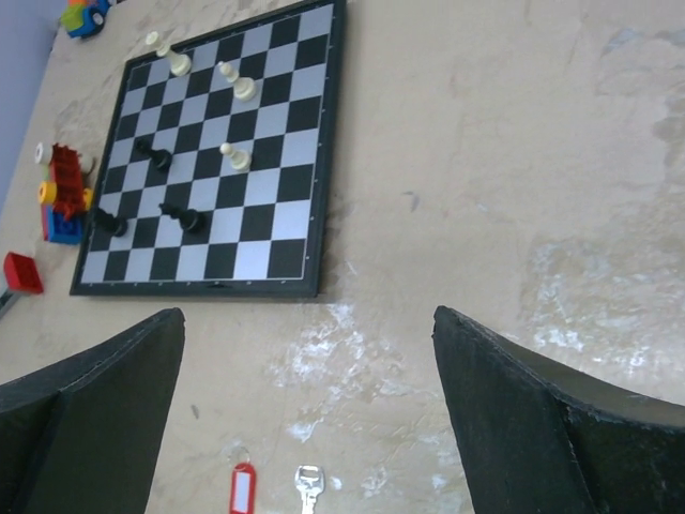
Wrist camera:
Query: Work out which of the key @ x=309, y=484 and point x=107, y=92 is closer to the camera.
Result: The key @ x=309, y=484
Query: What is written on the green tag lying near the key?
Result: The tag is red, not green.
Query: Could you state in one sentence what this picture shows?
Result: The picture shows a gripper's two dark fingers over a worn surface with a chessboard, some chess pieces, colourful toys, a key and a red tag.
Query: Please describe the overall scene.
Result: A chessboard holding a few white and black pieces rests on a worn, beige surface, with colourful plastic toys beside it. A metal key and a red tag with a white label lie nearer the camera. Two dark gripper fingers extend into the view from the bottom.
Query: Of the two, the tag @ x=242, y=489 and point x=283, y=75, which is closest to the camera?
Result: The tag @ x=242, y=489
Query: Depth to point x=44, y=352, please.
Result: 21 inches
